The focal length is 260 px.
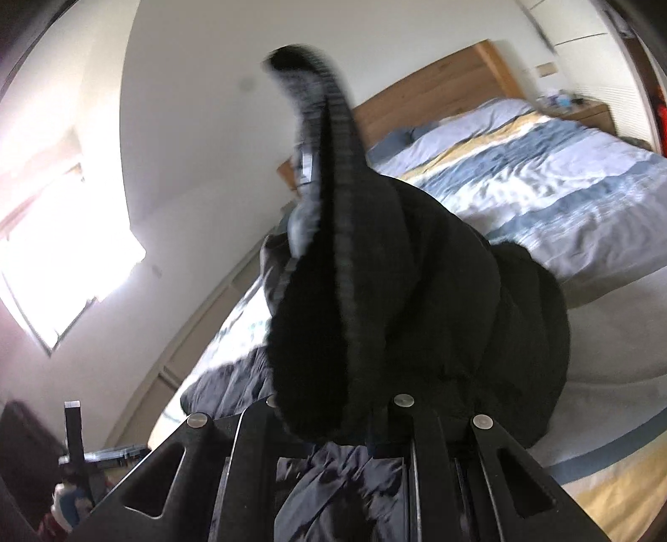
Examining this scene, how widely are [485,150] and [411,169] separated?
0.440 metres

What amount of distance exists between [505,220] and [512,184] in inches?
6.37

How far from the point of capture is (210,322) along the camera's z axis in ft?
5.101

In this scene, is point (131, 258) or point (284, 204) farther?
point (284, 204)

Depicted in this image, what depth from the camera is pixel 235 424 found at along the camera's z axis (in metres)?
0.065

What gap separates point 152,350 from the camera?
1179 mm

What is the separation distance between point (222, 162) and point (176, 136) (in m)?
0.595

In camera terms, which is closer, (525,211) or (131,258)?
(525,211)

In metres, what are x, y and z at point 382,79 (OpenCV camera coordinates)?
(0.308, -1.265, 1.341)

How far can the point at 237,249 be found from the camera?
1.921 m

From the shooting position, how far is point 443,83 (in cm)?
119.5

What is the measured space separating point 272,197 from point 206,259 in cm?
80.5

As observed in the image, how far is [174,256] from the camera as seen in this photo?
147.2cm

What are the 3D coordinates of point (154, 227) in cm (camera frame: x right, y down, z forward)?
(-117.3, -30.0, 139.0)

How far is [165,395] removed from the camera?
1.138 m

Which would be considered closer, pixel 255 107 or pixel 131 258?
pixel 131 258

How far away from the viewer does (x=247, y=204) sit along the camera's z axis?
2139 millimetres

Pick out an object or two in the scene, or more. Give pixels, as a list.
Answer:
- nightstand (583, 112)
- ribbed cuff (329, 166)
